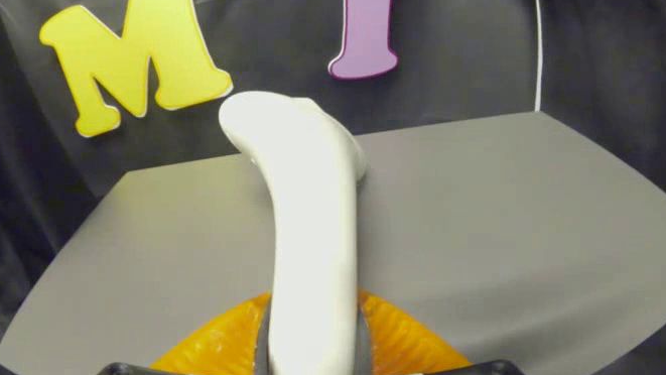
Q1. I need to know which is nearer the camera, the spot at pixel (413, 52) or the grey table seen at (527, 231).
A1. grey table seen at (527, 231)

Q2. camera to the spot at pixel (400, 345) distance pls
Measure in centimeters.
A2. 9.7

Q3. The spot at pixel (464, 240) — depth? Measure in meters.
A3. 0.189

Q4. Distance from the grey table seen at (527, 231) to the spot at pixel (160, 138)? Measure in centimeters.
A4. 63.4

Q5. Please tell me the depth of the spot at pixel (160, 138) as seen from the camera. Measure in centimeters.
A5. 58.0

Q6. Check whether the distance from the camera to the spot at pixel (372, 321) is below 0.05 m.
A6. nope

